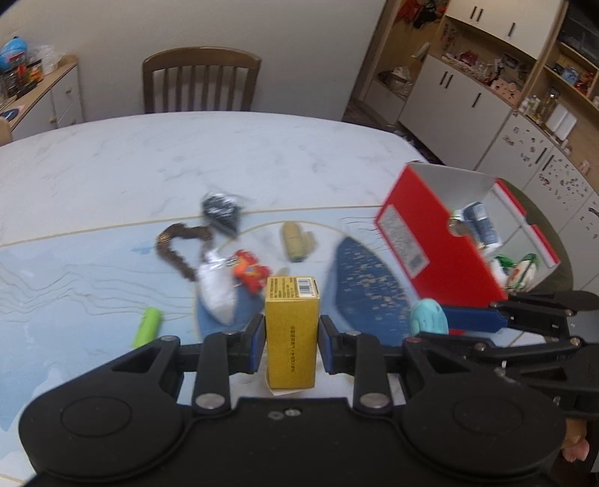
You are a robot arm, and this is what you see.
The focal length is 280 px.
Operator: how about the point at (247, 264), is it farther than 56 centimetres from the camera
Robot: no
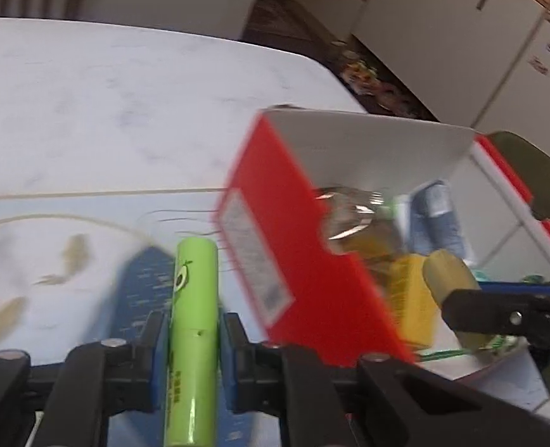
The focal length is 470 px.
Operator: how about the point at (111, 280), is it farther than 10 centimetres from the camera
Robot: yes
